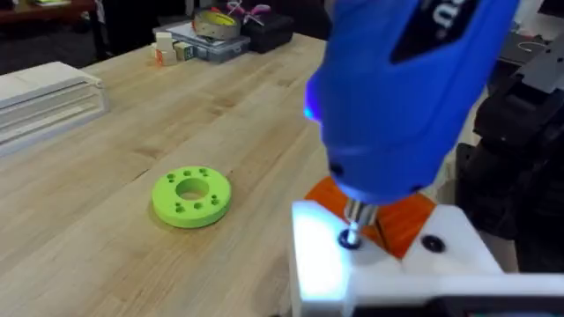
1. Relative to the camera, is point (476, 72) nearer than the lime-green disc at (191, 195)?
Yes
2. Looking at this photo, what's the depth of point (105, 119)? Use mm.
The depth is 497 mm.
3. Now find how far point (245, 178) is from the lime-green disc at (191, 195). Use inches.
About 2.9 in.
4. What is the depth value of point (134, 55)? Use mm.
The depth is 704 mm.
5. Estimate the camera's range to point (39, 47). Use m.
About 2.753 m from the camera.
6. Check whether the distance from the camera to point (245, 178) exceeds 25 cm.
Yes
